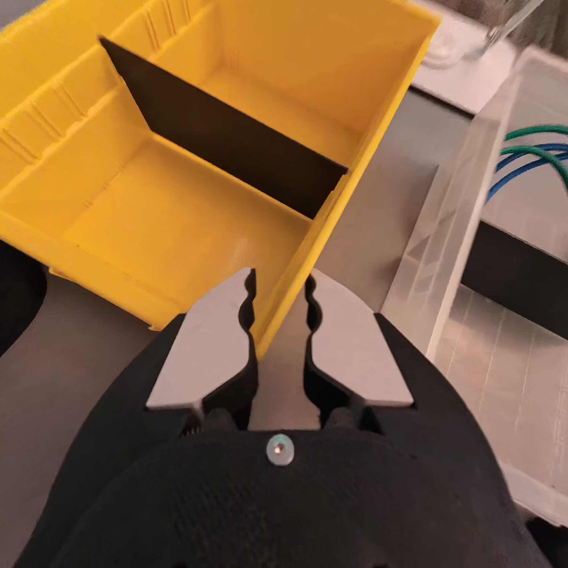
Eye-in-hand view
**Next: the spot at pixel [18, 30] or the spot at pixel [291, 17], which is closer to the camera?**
the spot at pixel [18, 30]

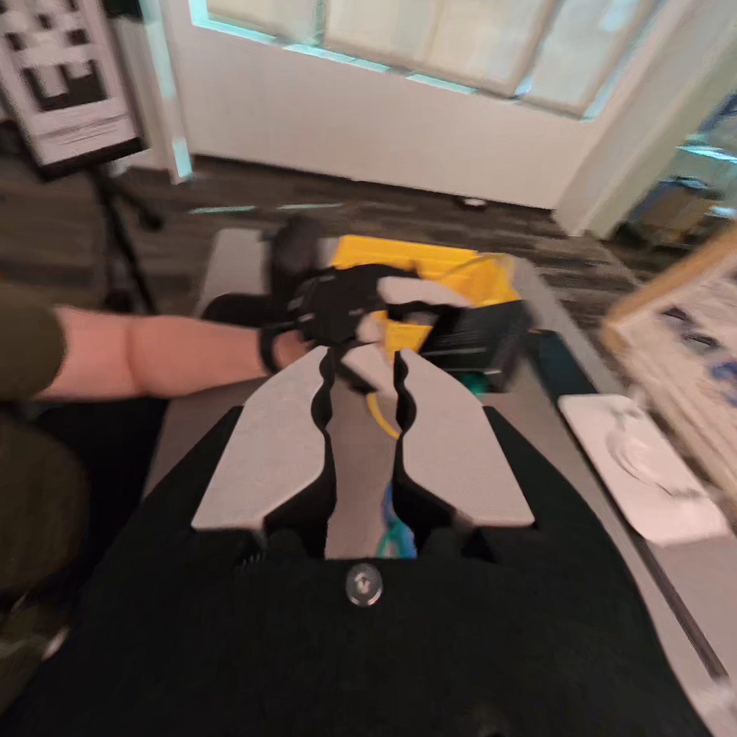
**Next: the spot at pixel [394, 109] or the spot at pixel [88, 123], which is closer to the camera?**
the spot at pixel [88, 123]

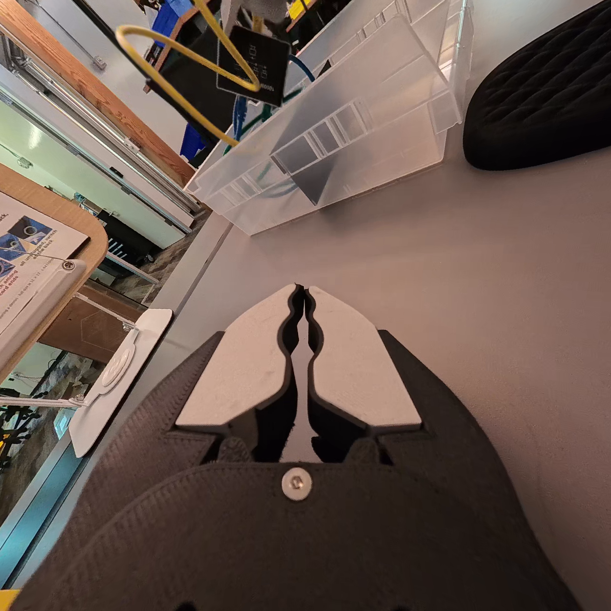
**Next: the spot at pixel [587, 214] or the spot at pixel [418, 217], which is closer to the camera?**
the spot at pixel [587, 214]

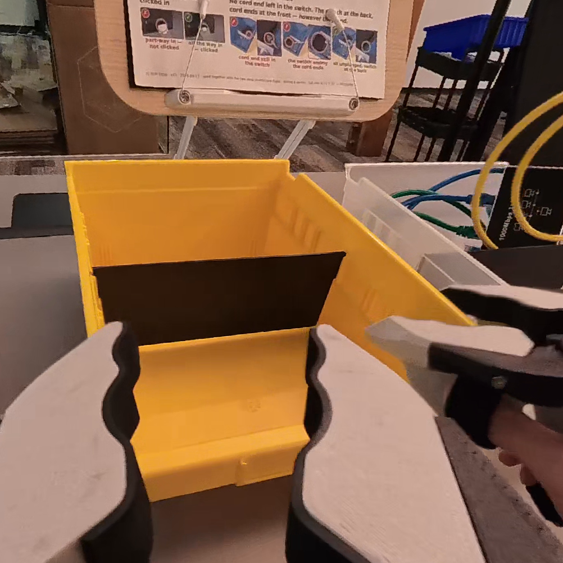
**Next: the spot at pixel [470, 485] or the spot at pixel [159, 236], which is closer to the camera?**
the spot at pixel [470, 485]

